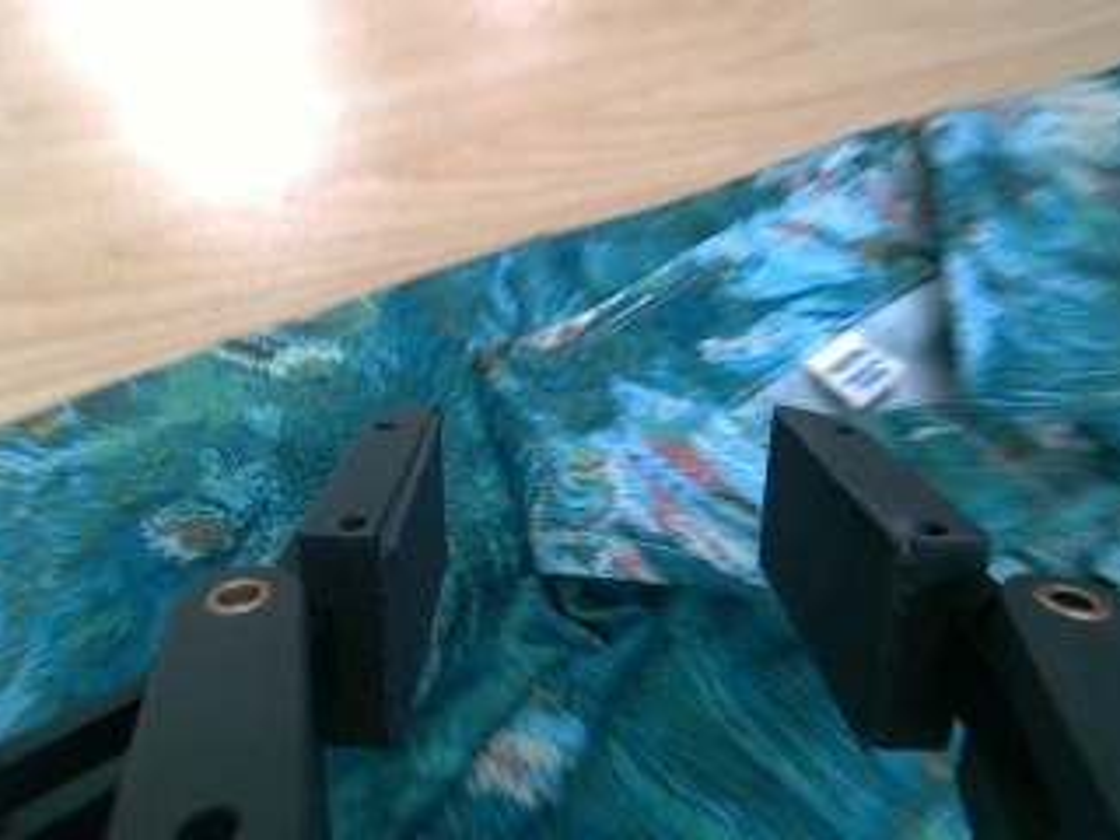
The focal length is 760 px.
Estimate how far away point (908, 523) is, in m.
0.071
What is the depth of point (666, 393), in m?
0.139
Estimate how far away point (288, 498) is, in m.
0.103
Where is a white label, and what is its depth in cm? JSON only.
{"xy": [848, 365], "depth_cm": 15.7}
